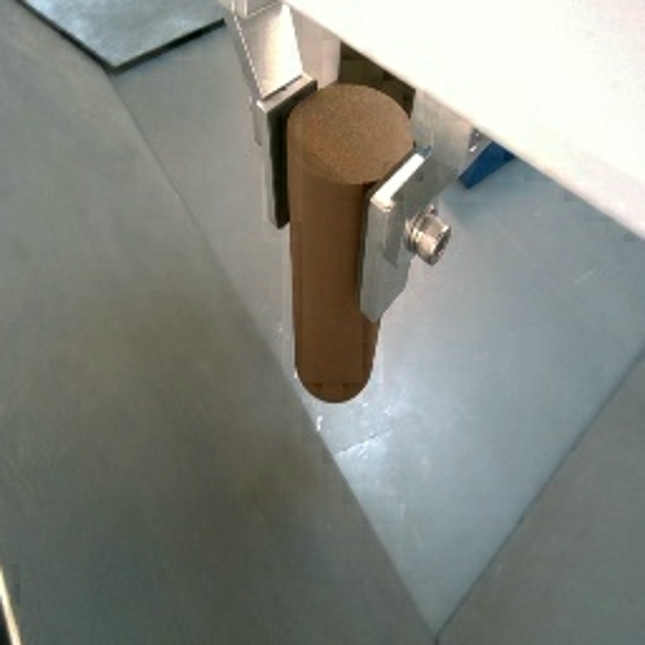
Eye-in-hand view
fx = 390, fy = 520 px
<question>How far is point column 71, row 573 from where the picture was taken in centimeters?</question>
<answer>About 25.7 centimetres.</answer>
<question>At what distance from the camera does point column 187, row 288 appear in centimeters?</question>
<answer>Somewhere near 34.0 centimetres.</answer>
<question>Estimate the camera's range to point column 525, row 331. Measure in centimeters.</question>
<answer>It's 34.8 centimetres away.</answer>
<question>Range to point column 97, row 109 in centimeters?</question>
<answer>42.6 centimetres, roughly.</answer>
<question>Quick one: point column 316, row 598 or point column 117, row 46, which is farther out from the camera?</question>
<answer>That's point column 117, row 46.</answer>
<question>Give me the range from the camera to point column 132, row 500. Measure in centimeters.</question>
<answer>Looks like 27.5 centimetres.</answer>
